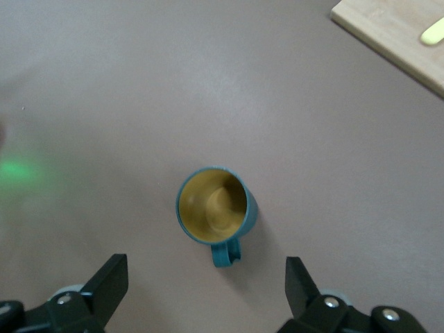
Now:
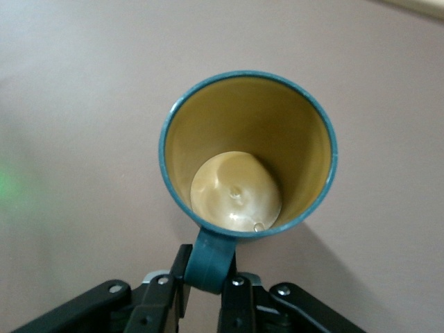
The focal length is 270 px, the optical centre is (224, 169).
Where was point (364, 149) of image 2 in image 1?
[328, 171]
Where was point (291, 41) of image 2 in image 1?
[281, 68]
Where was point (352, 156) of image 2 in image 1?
[319, 176]
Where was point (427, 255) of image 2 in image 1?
[356, 242]
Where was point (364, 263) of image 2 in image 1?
[321, 246]
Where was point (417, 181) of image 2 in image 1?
[357, 195]
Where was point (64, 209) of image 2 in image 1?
[116, 208]
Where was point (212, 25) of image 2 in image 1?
[213, 40]
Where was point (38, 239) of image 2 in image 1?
[102, 231]
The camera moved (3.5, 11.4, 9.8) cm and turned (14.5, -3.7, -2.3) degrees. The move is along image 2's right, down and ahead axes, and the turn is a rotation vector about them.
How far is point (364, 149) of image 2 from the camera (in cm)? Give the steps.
In image 1: (328, 171)
Lens distortion: small
With the camera's turn undone = (328, 171) rotated by (-14.5, 3.7, 2.3) degrees = (351, 247)
Disparity in y = 247 - 149 = 98 px
Pixels from centre = 247 - 169 = 78 px
Depth = (focal length * move down - pixels from centre * move ahead) / disparity = (270 * 11.4 - 78 * 9.8) / 98 = (3078 - 764.4) / 98 = 2313.6 / 98 = 23.6 cm
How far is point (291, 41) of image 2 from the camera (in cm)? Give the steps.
In image 1: (281, 68)
Lens distortion: small
With the camera's turn undone = (281, 68) rotated by (-14.5, 3.7, 2.3) degrees = (298, 142)
Disparity in y = 142 - 41 = 101 px
Pixels from centre = 142 - 169 = -27 px
Depth = (focal length * move down - pixels from centre * move ahead) / disparity = (270 * 11.4 - (-27) * 9.8) / 101 = (3078 - (-264.6)) / 101 = 3342.6 / 101 = 33.1 cm
